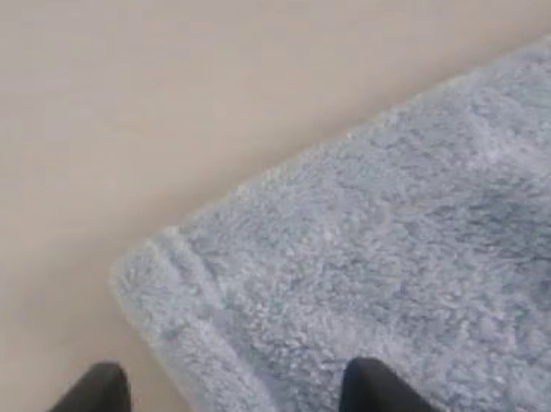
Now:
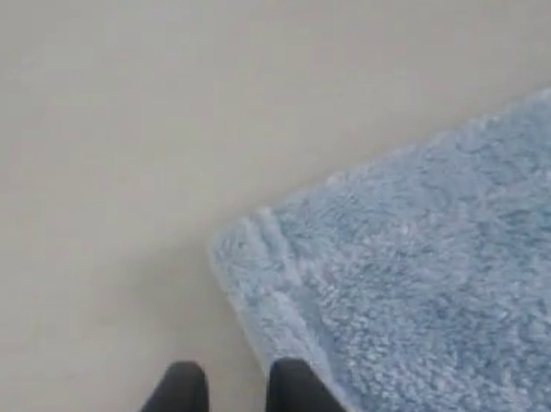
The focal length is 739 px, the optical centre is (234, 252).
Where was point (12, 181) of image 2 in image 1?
out of view
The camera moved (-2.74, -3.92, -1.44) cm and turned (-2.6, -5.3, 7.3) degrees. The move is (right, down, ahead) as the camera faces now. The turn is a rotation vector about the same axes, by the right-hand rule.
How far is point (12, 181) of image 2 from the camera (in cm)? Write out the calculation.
In image 1: out of view, so can't triangulate
Estimated depth ≈ 22.6 cm
